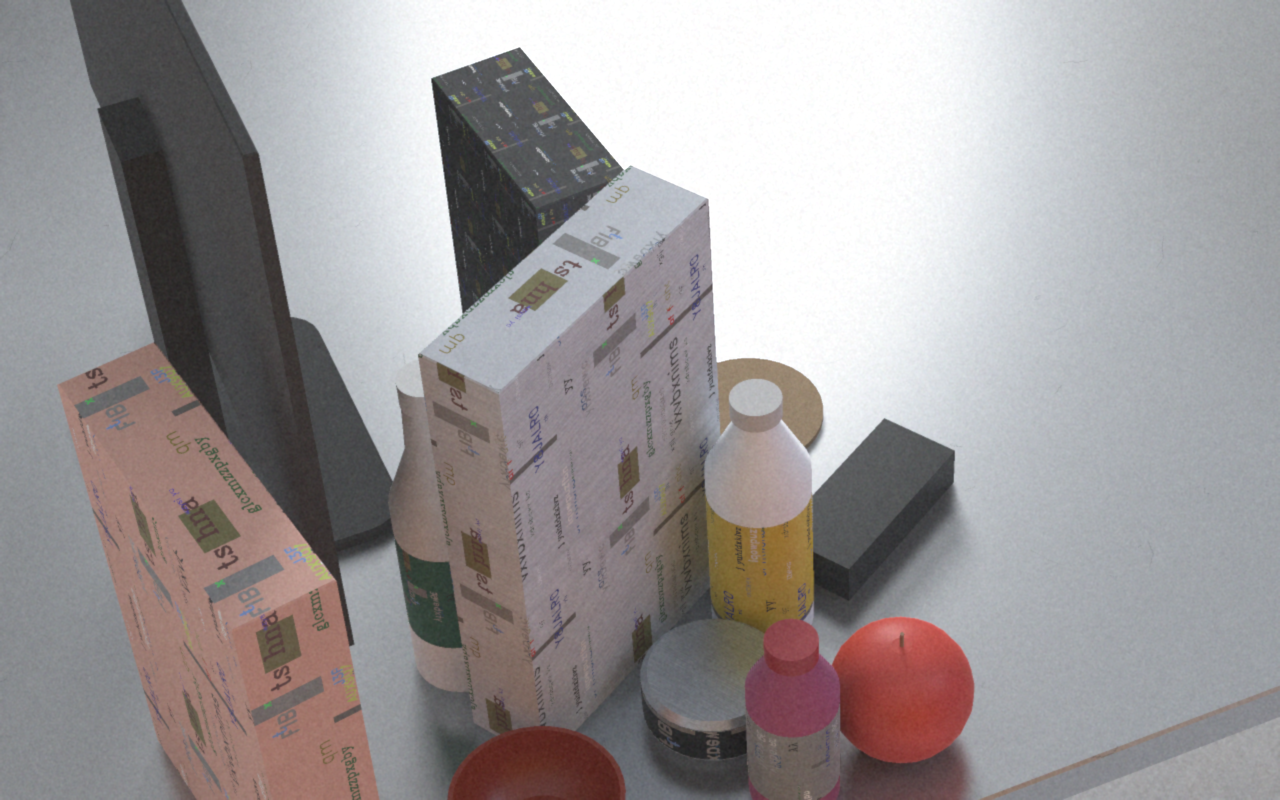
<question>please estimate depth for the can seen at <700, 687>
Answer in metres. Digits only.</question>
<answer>1.56</answer>
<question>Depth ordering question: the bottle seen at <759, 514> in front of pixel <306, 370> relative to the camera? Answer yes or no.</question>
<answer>Yes</answer>
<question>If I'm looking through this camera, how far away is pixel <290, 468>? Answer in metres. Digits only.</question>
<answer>1.45</answer>
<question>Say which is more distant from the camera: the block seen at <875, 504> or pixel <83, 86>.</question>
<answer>pixel <83, 86></answer>
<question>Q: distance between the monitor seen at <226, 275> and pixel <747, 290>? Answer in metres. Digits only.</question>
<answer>0.50</answer>
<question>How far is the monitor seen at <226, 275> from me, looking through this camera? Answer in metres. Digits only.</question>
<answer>1.45</answer>
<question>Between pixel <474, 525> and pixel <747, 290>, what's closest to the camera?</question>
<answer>pixel <474, 525></answer>
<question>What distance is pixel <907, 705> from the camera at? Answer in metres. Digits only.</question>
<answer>1.50</answer>
